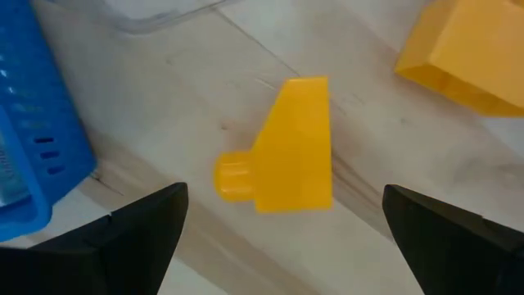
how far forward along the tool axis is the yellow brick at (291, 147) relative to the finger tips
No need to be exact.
Around 2 cm to go.
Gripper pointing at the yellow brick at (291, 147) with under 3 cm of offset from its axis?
Yes
